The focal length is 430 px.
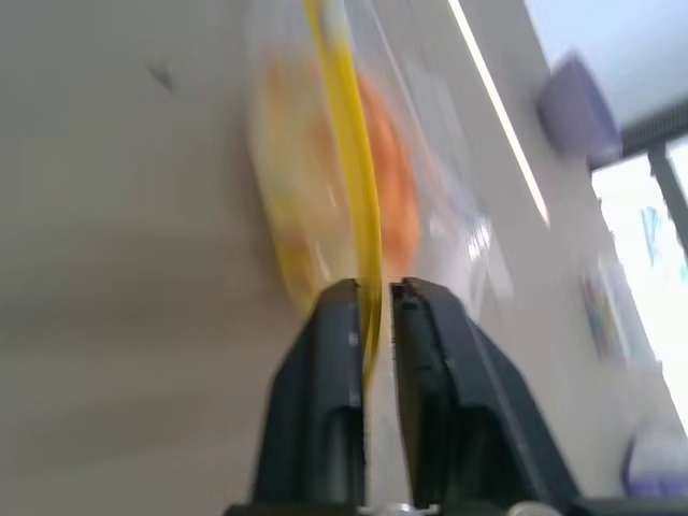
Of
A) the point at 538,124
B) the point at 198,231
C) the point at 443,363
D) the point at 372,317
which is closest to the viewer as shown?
the point at 443,363

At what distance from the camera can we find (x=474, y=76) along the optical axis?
402 mm

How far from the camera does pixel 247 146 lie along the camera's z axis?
0.172 meters

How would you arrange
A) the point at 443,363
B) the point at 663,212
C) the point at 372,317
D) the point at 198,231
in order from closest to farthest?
the point at 443,363 → the point at 372,317 → the point at 198,231 → the point at 663,212

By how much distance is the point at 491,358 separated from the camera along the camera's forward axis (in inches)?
2.67

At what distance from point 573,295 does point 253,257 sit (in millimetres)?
350

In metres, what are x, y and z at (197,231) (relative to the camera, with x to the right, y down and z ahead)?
(-0.049, -0.009, 0.147)

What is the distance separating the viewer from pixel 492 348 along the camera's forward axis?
0.070m

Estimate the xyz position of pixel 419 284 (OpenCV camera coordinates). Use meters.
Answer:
(0.016, 0.005, 0.085)

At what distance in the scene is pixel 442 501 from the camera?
0.066 m

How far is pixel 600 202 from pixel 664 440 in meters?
0.335

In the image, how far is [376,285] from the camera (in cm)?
8.9

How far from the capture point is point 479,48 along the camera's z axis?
0.441 m

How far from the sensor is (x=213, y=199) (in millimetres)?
155

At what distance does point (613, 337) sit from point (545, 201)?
0.471 ft

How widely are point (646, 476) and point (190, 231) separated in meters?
0.381

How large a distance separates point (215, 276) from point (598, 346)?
1.272ft

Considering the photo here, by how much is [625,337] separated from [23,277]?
0.457 m

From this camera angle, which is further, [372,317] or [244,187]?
[244,187]

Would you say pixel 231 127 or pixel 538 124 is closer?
pixel 231 127

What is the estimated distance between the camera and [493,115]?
0.405 m

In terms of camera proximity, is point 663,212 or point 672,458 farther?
point 663,212

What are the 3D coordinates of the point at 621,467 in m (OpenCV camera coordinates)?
(0.234, 0.173, 0.344)
